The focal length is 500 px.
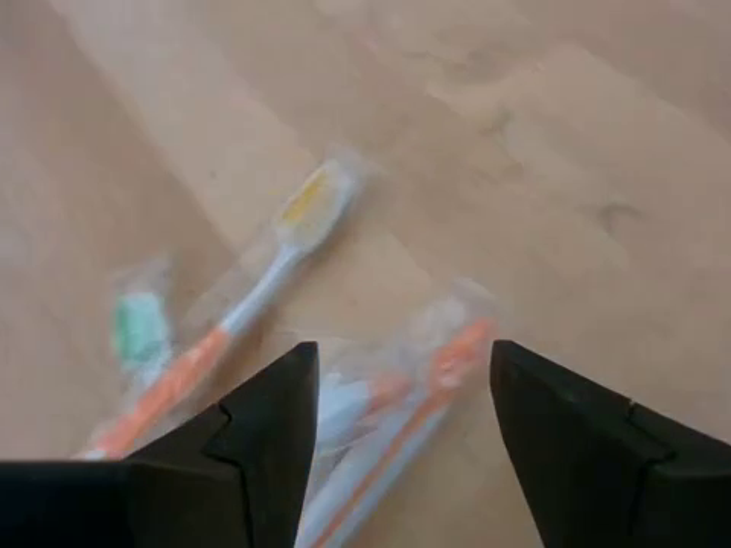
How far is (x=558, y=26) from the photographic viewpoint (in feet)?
0.589

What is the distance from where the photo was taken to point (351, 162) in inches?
7.18

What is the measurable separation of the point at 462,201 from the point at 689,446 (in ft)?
0.370

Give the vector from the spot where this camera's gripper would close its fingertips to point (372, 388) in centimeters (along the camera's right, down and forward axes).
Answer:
(-0.6, 1.6, 3.8)

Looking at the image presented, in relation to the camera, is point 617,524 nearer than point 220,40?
Yes

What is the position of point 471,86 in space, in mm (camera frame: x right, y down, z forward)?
(39, -69, 180)

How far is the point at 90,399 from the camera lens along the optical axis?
6.87 inches

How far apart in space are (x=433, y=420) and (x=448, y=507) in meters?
0.023

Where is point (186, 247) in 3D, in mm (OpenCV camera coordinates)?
(-70, -10, 189)

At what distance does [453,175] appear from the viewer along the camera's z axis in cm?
16.8

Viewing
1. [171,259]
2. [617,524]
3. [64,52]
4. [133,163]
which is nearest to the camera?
[617,524]

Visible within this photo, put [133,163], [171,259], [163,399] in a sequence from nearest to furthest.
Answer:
[163,399], [171,259], [133,163]

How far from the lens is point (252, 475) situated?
6.0 centimetres

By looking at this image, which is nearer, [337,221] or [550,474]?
[550,474]

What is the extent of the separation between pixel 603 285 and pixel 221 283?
126 mm

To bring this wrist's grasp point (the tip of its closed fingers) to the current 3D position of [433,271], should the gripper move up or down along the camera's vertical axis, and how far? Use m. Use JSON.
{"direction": "up", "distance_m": 0.020}

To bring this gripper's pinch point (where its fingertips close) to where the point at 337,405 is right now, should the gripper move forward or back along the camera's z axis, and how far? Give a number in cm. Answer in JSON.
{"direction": "forward", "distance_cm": 3.7}

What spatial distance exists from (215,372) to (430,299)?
0.250ft

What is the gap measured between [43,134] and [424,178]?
19.9 cm

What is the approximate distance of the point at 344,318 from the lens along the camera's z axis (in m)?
0.159

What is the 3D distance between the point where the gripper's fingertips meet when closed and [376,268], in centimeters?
5.8

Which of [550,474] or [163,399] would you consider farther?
[163,399]

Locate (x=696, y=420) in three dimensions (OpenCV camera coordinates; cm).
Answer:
(8.3, 3.7, 12.3)

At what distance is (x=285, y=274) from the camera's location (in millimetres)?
172

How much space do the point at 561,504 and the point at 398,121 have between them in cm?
14.3

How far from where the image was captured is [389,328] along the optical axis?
6.07 inches

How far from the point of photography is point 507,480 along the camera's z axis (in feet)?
0.425
